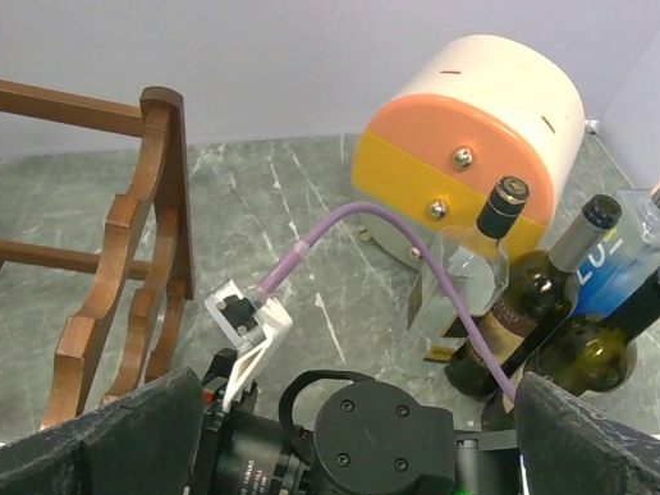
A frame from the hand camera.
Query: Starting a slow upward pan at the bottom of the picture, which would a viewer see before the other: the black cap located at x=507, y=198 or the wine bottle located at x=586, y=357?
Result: The wine bottle.
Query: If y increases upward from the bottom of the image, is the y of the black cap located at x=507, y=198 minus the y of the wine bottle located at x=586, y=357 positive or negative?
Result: Positive.
